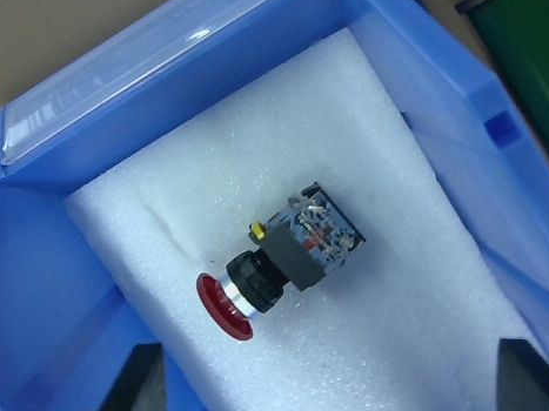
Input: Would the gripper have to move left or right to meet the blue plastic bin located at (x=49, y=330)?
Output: It's left for the blue plastic bin located at (x=49, y=330).
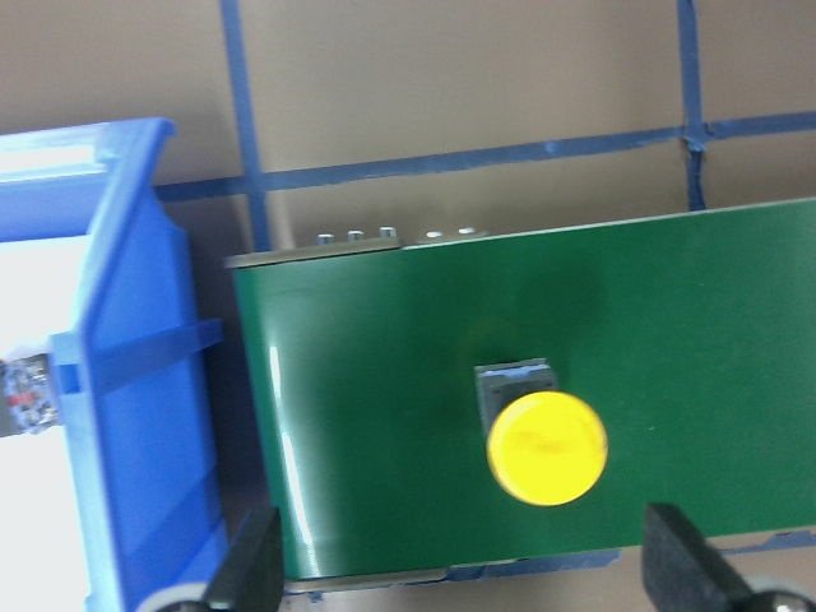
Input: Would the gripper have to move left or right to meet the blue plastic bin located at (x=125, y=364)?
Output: It's left for the blue plastic bin located at (x=125, y=364).
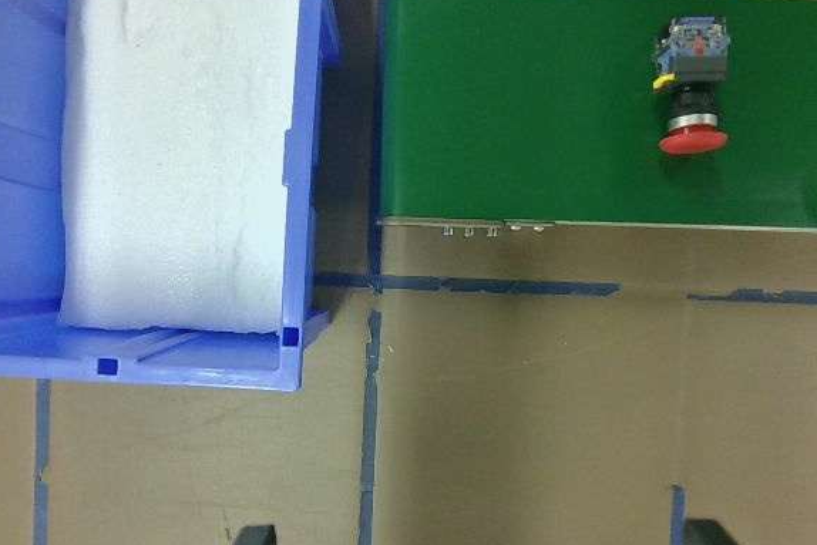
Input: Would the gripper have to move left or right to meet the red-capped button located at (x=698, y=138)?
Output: It's right for the red-capped button located at (x=698, y=138).
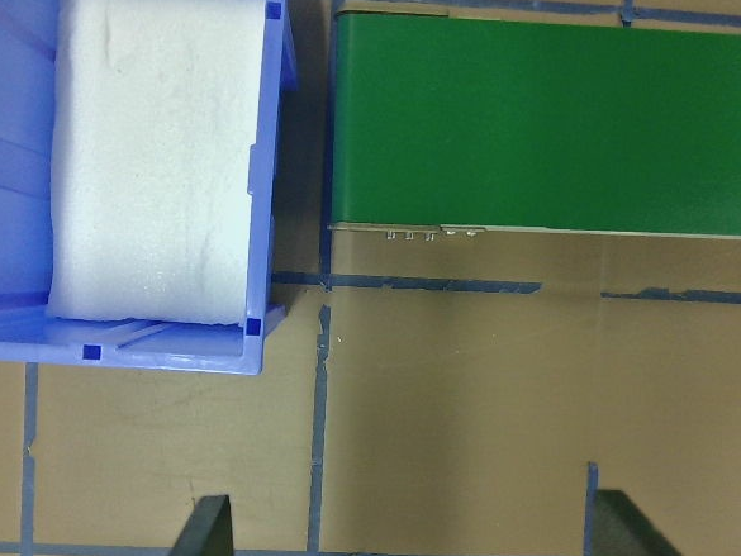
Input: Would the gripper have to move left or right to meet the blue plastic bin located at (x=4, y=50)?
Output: It's left for the blue plastic bin located at (x=4, y=50).
